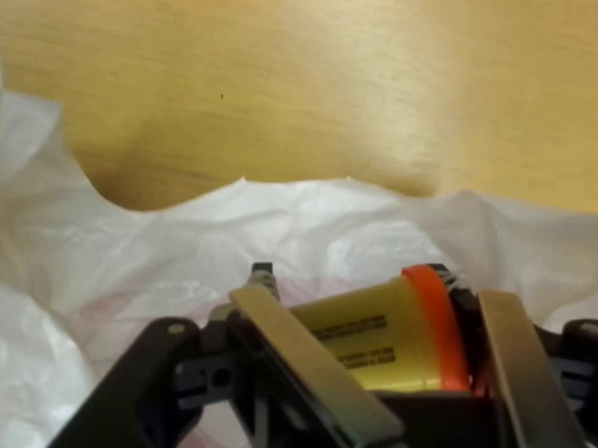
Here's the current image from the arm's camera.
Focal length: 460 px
- which is deeper point <440, 422> or point <580, 43>
- That would be point <580, 43>.
- Please verify whether the lens is less than 200 mm from point <81, 134>.
- No.
- If I'm looking through this camera, how far away is point <53, 53>? In millimeters, please.
- The camera is 226 mm from point <53, 53>.
- Which is closest to the camera between point <436, 112> and point <356, 340>?
- Looks like point <356, 340>.
- Looking at this photo, what's the depth of point <512, 161>? In millimeters, please.
- Looks like 290 mm.
- Please give distance of point <436, 112> from point <580, 43>. In millimeters, please.
- Estimated: 94 mm.
